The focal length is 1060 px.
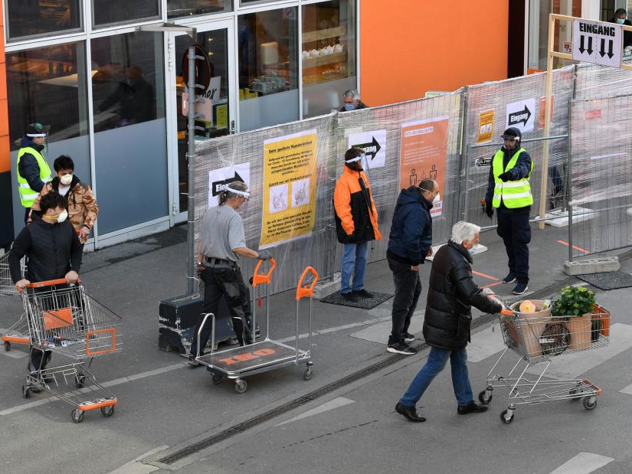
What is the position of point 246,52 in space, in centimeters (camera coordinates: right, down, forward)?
(-105, -279, 1608)

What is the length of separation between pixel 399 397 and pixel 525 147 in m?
6.61

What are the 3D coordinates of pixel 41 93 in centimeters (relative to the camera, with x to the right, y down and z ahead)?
(-342, -179, 1333)

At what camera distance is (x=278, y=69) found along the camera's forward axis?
16.7 metres

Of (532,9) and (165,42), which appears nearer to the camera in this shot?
(165,42)

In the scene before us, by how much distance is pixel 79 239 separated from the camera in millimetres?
10806

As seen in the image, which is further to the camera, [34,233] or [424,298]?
[424,298]

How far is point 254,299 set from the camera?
10503 mm

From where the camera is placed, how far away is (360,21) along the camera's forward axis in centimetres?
1785

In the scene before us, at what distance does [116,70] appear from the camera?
46.6 ft

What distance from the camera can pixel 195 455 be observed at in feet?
28.2

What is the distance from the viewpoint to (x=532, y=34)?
2129 cm

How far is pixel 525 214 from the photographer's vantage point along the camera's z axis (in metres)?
12.7

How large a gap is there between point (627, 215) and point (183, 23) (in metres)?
6.62

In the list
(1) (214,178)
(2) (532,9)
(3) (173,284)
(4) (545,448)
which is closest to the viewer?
(4) (545,448)

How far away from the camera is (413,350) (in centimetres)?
1083

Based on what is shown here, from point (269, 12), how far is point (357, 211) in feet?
17.8

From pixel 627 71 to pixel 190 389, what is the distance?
9.85 meters

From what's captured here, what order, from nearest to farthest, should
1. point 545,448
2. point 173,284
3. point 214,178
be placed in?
point 545,448
point 214,178
point 173,284

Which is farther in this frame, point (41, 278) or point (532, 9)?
point (532, 9)

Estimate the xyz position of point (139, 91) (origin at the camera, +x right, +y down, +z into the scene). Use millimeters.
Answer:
(-2409, -1990, 14580)

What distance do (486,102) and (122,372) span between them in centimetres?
677

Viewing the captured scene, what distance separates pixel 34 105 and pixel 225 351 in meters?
4.92
